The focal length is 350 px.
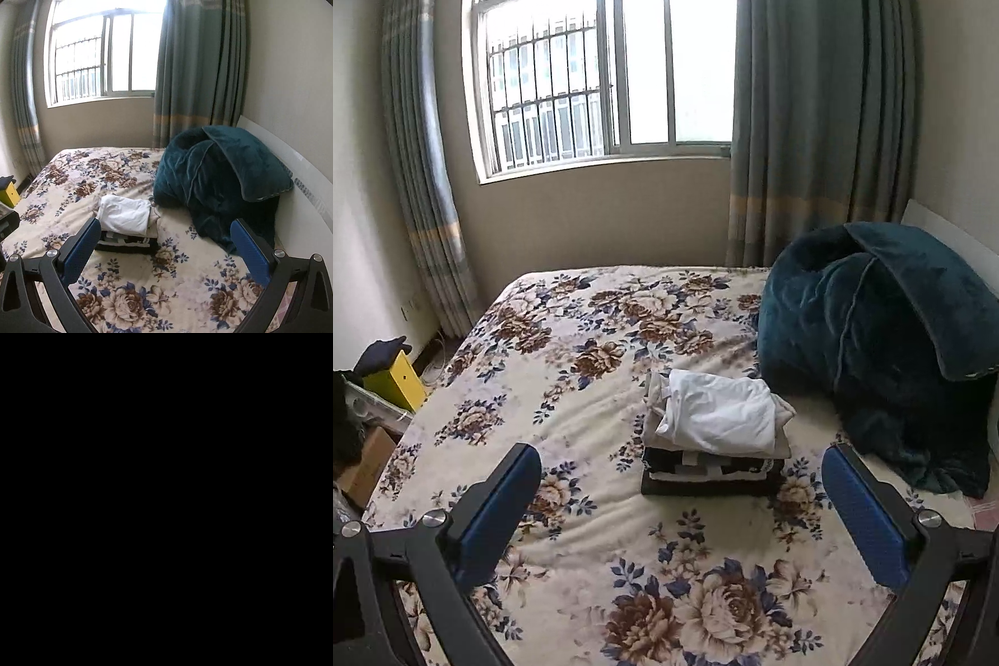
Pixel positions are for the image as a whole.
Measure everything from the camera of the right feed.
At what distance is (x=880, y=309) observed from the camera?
841 mm

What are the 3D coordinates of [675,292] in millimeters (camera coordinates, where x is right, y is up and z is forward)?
(39, 165, 1398)

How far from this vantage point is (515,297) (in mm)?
1476

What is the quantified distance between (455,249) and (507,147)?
2.238 ft

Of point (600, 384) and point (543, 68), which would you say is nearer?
point (600, 384)

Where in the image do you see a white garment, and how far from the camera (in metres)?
[721, 414], 0.665 metres

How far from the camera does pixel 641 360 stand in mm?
1086

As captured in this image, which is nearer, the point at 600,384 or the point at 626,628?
the point at 626,628

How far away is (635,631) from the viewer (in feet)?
1.502

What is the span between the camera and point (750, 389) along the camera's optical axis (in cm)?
73.1

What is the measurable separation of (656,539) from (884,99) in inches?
74.74

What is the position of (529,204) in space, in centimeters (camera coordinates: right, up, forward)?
(-74.9, 70.5, 167.8)

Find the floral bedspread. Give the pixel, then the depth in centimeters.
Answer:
(576, 356), 111.3 centimeters

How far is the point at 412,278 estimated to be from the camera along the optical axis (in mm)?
1730

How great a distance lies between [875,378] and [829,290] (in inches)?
12.47

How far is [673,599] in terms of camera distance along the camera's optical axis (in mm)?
515

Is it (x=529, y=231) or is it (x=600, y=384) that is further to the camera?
(x=529, y=231)

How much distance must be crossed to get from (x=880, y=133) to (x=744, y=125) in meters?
0.674

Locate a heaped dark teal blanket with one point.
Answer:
[879,345]

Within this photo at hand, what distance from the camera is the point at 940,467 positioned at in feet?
2.082

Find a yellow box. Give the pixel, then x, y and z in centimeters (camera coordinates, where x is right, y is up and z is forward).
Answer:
(394,381), at (-135.3, -22.8, 129.5)
